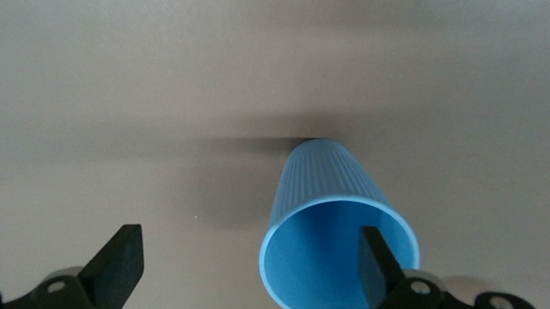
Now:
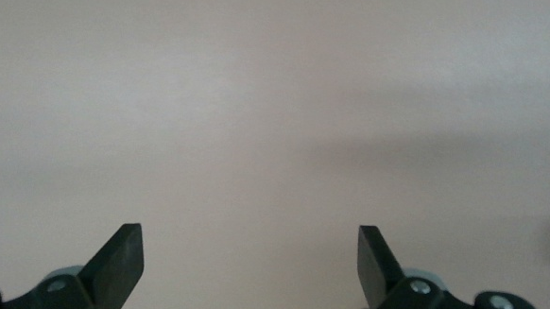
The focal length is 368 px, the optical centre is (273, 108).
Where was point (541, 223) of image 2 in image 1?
out of view
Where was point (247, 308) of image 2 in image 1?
[225, 299]
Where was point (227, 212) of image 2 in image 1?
[189, 150]
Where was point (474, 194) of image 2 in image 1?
out of view
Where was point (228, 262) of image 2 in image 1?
[193, 233]
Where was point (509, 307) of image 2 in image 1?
on the gripper
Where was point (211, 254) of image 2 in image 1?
[162, 220]
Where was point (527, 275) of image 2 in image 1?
out of view
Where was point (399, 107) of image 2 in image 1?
out of view
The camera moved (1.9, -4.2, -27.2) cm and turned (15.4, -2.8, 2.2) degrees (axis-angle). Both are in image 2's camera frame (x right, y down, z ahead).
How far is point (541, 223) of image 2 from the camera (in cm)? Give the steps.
Same point in image 1: out of view, so can't triangulate
Depth ≈ 52.5 cm
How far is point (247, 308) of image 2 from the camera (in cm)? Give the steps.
Same point in image 1: (225, 299)
Lens distortion: small
Without the rotation = (225, 299) rotated by (-15.4, 2.8, -2.2) degrees = (246, 449)
Shift in y = 449 − 308 = 141 px
Pixels from centre = 449 − 108 = 341 px
Depth = (focal length × move down − pixels from centre × move ahead) ÷ shift = (368 × (-4.2) − 341 × (-27.2)) ÷ 141 = (-1545.6 − (-9275.2)) ÷ 141 = 7729.6 ÷ 141 = 54.8 cm
